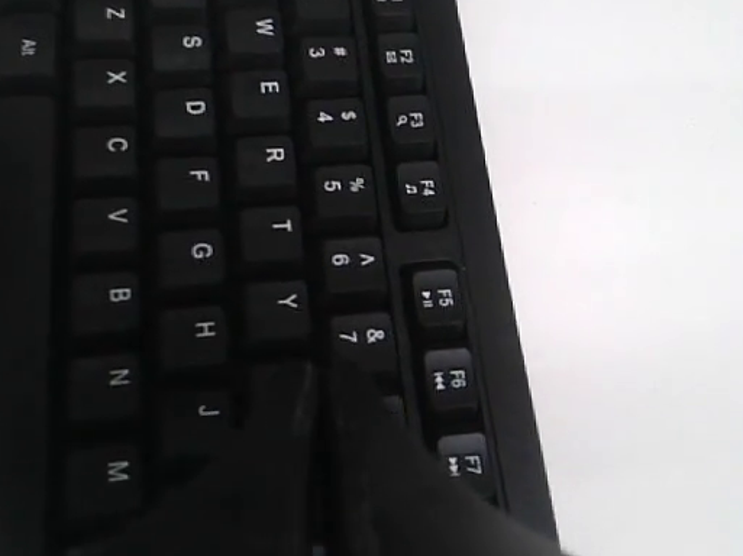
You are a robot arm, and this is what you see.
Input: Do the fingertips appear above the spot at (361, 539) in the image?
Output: yes
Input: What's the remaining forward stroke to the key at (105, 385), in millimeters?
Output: 34 millimeters
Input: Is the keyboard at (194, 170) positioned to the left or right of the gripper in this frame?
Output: left
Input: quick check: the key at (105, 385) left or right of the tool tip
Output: left
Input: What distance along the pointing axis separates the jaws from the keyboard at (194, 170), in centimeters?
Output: 6.8 centimeters
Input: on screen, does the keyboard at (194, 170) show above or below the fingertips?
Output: above
